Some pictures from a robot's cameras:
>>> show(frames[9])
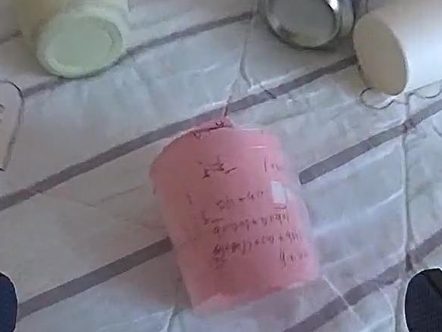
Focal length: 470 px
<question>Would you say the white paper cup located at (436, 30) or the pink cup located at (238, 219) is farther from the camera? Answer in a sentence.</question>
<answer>The white paper cup lies farther out.</answer>
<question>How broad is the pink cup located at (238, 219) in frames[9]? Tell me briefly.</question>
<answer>Just about 56 mm.</answer>
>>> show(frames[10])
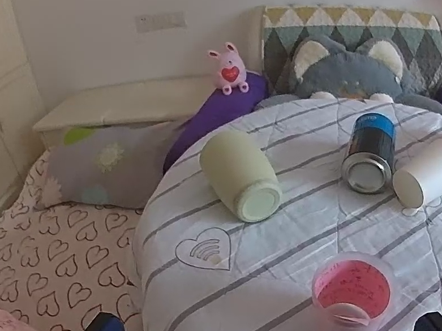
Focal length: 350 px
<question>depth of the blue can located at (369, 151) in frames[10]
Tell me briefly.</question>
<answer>402 mm or so.</answer>
